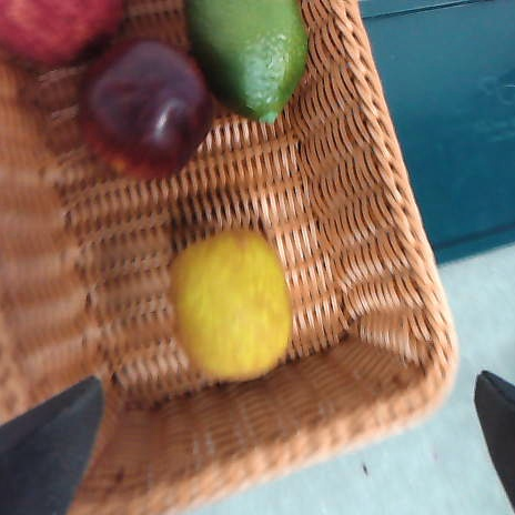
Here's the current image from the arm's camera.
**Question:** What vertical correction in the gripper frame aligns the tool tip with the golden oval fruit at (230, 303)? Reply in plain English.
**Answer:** You'd move 23 millimetres down.

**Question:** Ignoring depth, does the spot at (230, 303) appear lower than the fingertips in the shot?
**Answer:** No.

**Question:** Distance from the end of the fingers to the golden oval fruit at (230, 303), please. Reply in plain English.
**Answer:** Approximately 106 millimetres.

